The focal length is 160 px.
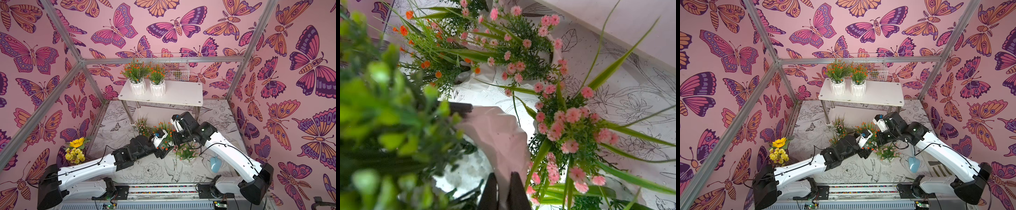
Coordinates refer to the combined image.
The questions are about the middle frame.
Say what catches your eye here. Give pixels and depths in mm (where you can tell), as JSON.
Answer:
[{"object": "white pot", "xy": [496, 135], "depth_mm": 101}, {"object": "dark bar", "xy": [459, 107]}]

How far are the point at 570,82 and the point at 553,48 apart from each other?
5.79 inches

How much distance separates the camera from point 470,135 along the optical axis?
92 millimetres

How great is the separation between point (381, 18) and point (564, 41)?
64.3 cm

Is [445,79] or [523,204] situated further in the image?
[445,79]

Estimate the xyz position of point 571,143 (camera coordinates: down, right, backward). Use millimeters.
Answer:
(30, 55, -140)

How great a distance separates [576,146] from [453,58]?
19.4cm

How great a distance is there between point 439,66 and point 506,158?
17.9 cm

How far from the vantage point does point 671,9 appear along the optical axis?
19.0 centimetres

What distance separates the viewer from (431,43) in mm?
196

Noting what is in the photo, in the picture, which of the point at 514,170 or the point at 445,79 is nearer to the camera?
the point at 514,170

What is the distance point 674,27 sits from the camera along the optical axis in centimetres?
19.0

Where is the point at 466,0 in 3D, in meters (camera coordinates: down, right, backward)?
(-0.133, -0.057, -0.202)

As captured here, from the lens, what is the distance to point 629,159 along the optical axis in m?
0.27

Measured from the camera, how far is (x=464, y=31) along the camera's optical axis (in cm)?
20.4

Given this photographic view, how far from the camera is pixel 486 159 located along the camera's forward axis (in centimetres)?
9.7

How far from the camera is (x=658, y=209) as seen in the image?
25.5 centimetres

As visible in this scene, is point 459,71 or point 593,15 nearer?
point 593,15
